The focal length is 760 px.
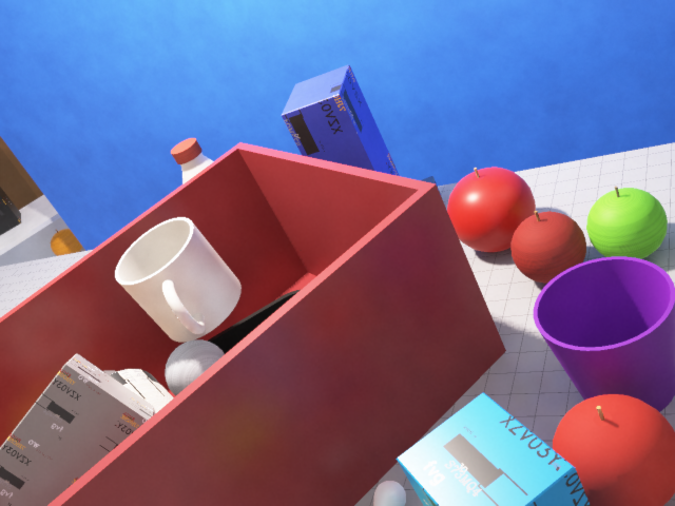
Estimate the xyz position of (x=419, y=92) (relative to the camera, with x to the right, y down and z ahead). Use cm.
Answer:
(11.4, -22.4, 105.4)

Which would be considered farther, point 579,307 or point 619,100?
point 619,100

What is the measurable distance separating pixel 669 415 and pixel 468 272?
17.0 cm

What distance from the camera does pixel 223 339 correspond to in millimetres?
764

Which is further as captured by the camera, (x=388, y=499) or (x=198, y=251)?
(x=198, y=251)

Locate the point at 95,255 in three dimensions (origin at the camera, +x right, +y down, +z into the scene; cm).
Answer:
(-22.7, 0.2, 70.8)

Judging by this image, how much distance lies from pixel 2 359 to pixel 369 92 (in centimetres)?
62.2

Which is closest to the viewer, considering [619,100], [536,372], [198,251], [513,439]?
[513,439]

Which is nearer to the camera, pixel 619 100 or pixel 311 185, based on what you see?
pixel 311 185

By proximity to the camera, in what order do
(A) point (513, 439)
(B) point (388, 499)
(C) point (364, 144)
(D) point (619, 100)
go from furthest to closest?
1. (D) point (619, 100)
2. (C) point (364, 144)
3. (B) point (388, 499)
4. (A) point (513, 439)

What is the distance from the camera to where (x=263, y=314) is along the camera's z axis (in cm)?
76.6

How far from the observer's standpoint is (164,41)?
114.2 cm

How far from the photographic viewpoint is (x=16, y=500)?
1.643 ft

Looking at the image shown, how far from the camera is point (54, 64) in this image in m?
1.245

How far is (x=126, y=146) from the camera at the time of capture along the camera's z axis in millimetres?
1310

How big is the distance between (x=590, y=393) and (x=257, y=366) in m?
0.226

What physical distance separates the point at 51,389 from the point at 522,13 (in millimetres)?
715

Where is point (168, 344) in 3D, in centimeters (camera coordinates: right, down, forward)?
(-17.3, 9.3, 77.1)

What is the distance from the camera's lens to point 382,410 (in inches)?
22.00

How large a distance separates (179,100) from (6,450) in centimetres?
79.9

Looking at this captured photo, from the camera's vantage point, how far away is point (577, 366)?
0.493 meters

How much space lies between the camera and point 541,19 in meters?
0.933

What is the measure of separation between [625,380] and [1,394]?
531mm
